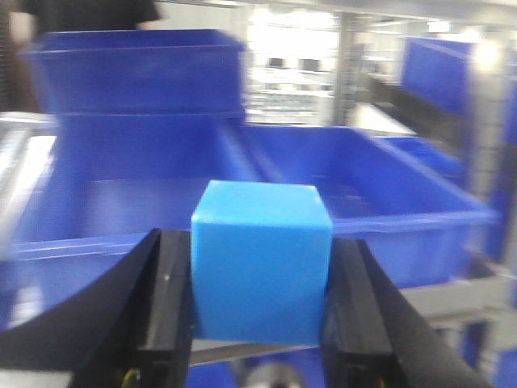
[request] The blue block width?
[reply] 3.5 centimetres.
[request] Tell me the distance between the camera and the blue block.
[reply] 9.9 centimetres.
